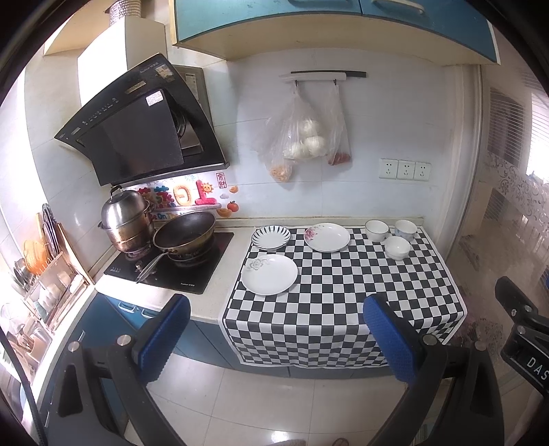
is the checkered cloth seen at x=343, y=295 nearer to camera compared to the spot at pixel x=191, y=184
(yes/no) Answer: Yes.
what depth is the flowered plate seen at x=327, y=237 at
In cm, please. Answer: About 94.9 cm.
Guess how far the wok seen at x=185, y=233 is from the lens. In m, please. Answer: About 0.942 m.
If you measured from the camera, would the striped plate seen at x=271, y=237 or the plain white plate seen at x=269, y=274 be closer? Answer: The plain white plate.
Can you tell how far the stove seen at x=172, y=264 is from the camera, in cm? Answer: About 91.0 cm.
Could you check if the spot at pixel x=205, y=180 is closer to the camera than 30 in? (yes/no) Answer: No.
